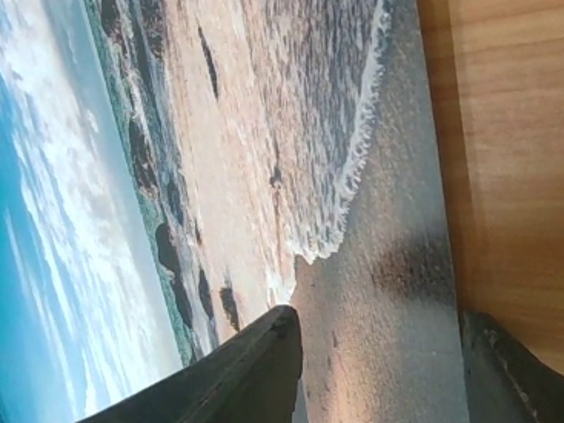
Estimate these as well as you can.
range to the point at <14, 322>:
299 mm
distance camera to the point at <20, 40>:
228 mm
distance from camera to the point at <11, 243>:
277 mm
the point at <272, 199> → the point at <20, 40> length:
108 mm
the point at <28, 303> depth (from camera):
285 mm
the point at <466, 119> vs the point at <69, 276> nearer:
the point at <466, 119>
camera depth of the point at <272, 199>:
173 mm
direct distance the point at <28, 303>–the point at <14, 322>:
20 mm
